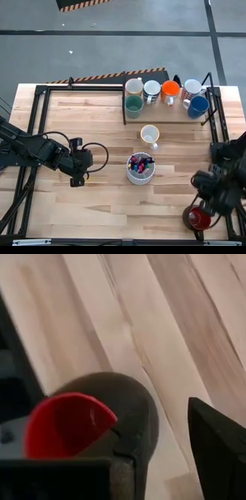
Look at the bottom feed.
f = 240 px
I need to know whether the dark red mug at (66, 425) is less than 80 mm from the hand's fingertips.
No.
